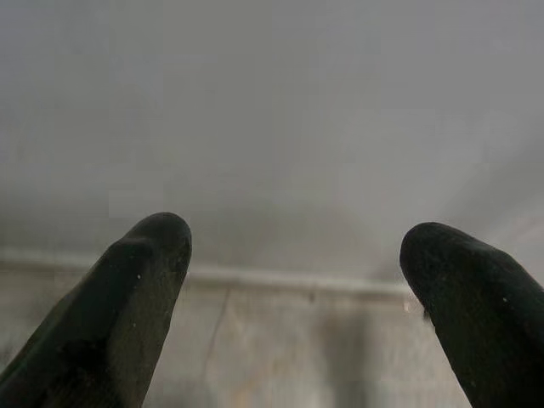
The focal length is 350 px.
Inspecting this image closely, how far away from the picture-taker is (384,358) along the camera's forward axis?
0.709 metres

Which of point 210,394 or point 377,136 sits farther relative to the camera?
point 210,394

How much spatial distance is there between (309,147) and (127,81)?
0.174 m

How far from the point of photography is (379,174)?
1.230 ft

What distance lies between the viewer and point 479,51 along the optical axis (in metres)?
0.243

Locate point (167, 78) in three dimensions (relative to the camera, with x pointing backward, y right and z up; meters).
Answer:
(-0.283, -0.090, 0.102)

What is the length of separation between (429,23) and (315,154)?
0.156 metres

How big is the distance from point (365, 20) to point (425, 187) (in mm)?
220

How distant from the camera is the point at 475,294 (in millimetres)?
70

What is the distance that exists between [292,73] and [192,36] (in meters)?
0.078

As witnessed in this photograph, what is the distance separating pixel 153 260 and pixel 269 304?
2.267 feet

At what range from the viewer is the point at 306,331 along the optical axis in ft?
2.355

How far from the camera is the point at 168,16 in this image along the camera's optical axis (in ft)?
0.775

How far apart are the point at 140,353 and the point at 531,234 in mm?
541

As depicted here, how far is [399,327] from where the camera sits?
74.1cm

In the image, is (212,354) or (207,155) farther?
(212,354)

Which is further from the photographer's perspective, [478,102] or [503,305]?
[478,102]

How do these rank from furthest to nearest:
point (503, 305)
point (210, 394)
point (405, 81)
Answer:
point (210, 394) > point (405, 81) > point (503, 305)

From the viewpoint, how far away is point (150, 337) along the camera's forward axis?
73mm

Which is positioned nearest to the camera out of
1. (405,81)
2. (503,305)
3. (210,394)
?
(503,305)

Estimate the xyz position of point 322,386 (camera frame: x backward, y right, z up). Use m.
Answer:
(-0.671, 0.085, -0.354)

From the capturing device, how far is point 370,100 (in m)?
0.288

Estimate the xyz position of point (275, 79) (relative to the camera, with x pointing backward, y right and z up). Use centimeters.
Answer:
(-27.6, -0.2, 9.9)
